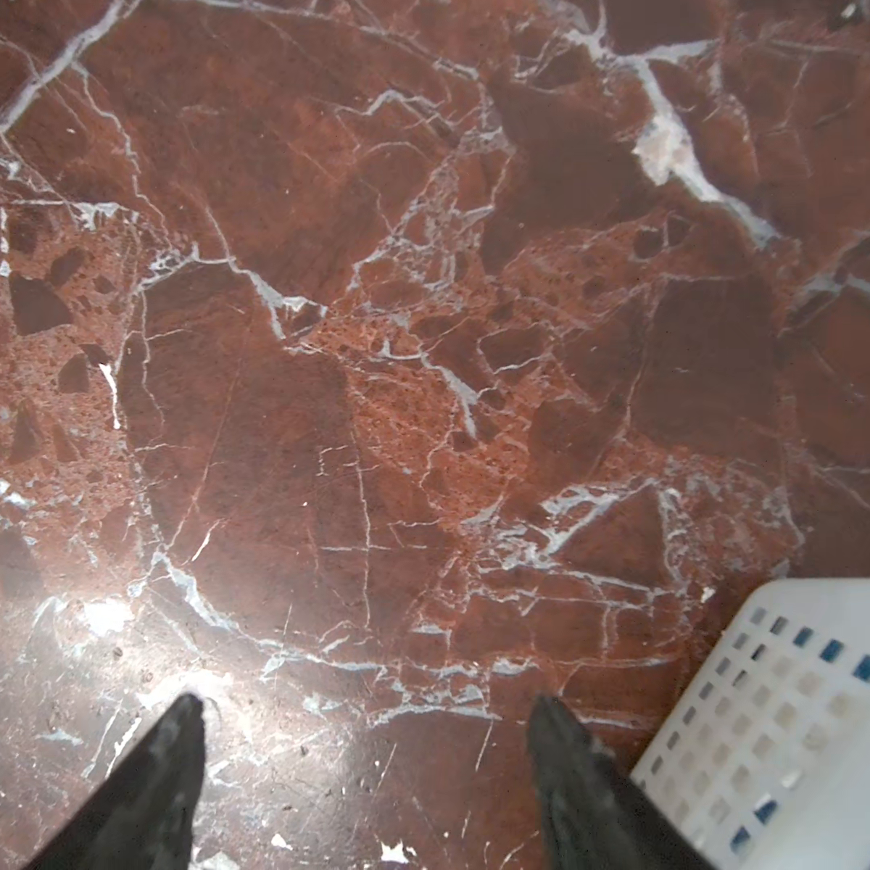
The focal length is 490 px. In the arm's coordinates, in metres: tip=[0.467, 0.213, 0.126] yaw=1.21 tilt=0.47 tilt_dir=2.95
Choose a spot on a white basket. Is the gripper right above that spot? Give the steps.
White basket: pixel (850, 681)
Spot straight below the gripper: (379, 565)
Offset right in the image ≈ 0.122 m
Offset up in the image ≈ -0.007 m
Image right, in the arm's axes = (cos(yaw), sin(yaw)) = (cos(1.21), sin(1.21)) = (0.353, 0.936)
Image up, in the arm's axes = (-sin(yaw), cos(yaw)) = (-0.936, 0.353)
Move = offset right × image right + offset up × image up = 0.122 × (0.353, 0.936) + (-0.007) × (-0.936, 0.353) = (0.050, 0.112) m
Goal = tip + move = (0.467, 0.213) + (0.050, 0.112) = (0.517, 0.325) m
Length of the move = √(0.050² + 0.112²) = 0.123 m
Lined up (within 0.02 m)? 0.123 ≥ 0.02, so no
